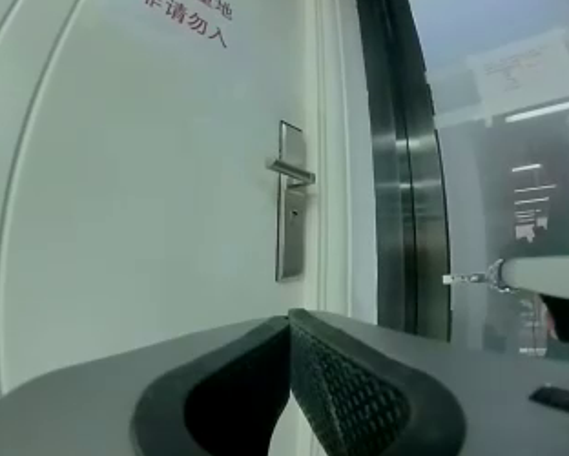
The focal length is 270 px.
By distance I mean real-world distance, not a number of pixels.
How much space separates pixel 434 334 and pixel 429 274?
0.188 meters

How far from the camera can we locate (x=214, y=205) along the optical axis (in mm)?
444

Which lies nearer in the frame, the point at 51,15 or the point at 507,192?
the point at 51,15

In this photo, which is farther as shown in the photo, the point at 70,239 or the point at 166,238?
the point at 166,238

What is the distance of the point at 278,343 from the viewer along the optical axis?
0.102 metres

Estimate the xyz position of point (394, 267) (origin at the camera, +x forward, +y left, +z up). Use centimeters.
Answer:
(76.9, -31.7, -11.9)

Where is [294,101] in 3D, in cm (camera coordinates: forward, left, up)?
(60.7, -2.4, 30.2)

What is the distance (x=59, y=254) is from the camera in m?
0.278

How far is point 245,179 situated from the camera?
0.494 m

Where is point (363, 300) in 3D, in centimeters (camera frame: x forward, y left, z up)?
(72.8, -21.2, -19.8)

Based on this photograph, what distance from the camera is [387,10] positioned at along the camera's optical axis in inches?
35.57

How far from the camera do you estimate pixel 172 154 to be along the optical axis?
388mm

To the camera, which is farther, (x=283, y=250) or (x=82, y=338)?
(x=283, y=250)

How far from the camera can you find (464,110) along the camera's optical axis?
74.8cm

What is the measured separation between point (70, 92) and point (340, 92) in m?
0.613

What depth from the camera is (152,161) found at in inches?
14.37

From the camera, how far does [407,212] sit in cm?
83.9

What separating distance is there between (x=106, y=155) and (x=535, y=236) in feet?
3.228

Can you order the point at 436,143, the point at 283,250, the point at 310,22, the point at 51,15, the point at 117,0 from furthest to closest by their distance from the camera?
the point at 436,143, the point at 310,22, the point at 283,250, the point at 117,0, the point at 51,15

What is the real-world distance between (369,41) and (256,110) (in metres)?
0.697

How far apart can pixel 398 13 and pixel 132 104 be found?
114.5 cm

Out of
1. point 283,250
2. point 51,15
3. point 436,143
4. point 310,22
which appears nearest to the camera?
point 51,15

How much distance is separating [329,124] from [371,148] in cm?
25.1
